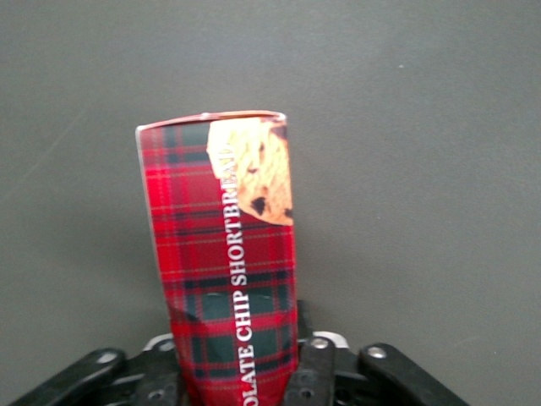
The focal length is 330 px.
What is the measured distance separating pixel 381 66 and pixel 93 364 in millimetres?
177

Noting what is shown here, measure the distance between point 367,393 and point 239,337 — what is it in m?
0.044

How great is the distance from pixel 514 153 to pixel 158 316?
214 millimetres

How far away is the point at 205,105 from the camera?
16.6cm

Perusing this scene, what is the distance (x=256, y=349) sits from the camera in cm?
9.9

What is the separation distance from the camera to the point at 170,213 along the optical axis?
9.3 centimetres

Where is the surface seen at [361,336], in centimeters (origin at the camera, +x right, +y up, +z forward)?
(5.1, -7.5, 18.9)

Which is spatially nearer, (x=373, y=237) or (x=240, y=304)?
(x=240, y=304)

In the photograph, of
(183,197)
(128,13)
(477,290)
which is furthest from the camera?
(477,290)

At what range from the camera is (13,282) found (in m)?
0.177

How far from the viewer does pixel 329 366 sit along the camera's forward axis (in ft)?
0.328

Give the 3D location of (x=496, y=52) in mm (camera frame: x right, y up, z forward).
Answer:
(114, 79, 166)

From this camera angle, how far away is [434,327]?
190 millimetres

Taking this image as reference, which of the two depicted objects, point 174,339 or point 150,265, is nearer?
point 174,339

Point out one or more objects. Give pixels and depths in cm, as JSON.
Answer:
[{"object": "red tartan box", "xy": [224, 255], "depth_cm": 9.5}]

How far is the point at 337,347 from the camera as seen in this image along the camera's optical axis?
0.381 ft

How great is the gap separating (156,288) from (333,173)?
11.5 cm

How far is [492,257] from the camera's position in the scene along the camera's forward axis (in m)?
0.184
